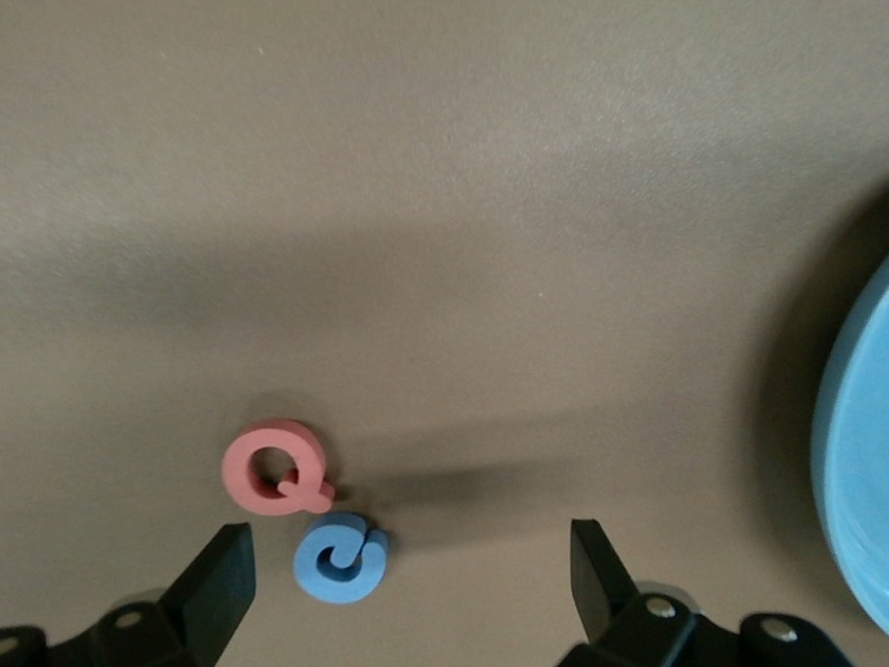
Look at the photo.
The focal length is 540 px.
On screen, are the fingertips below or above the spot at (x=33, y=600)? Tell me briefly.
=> The fingertips appear above the spot at (x=33, y=600) in the camera image.
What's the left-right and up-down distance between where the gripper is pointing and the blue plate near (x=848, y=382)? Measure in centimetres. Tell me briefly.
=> Move the gripper 12.7 centimeters to the right and 4.7 centimeters up.
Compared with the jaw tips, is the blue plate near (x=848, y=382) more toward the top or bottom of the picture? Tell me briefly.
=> The blue plate near (x=848, y=382) is nearer the top of the picture than the jaw tips.
